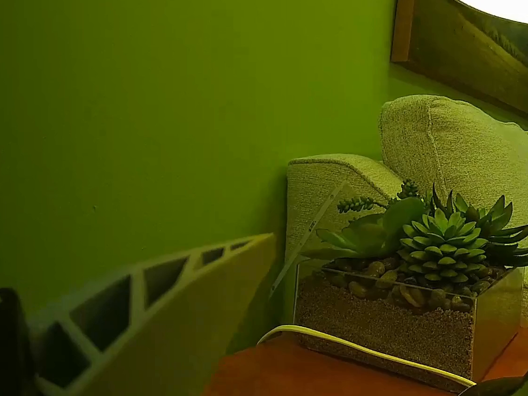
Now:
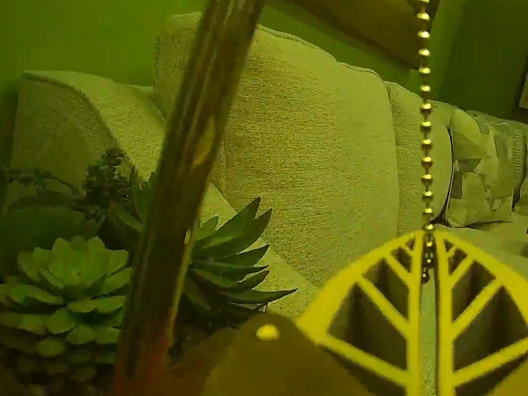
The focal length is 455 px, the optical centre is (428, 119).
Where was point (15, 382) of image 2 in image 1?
[422, 291]
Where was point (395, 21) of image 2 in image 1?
[516, 82]
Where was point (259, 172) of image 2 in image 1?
[472, 199]
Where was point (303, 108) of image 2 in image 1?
[488, 151]
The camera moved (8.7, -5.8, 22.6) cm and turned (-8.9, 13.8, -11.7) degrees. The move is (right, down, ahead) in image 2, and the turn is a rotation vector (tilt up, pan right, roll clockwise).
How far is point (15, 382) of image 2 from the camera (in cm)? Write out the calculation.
In image 1: (422, 291)
Lens distortion: too large to triangulate
Depth: about 18.8 cm
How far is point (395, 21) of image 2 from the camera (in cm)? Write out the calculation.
In image 1: (516, 82)
Lens distortion: small
Corrected for the turn = (516, 82) rotated by (8.9, -13.8, 11.7) degrees = (420, 19)
Disparity in x = 420 - 395 = 25 px
Pixels from centre = 420 - 428 = -8 px
Depth = (focal length * move right - pixels from centre * move ahead) / disparity = (455 * 8.7 - (-8) * 22.6) / 25 = (3958.5 - (-180.8)) / 25 = 4139.3 / 25 = 165.6 cm
